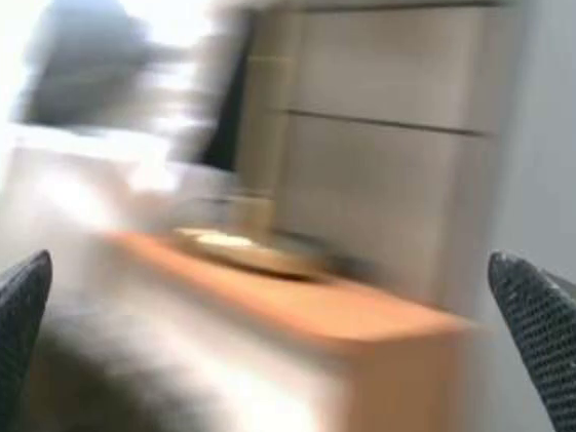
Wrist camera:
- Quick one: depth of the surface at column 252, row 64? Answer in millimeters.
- 834 millimetres
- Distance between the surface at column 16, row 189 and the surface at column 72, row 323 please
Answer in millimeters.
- 145 millimetres
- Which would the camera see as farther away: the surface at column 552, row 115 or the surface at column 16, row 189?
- the surface at column 552, row 115
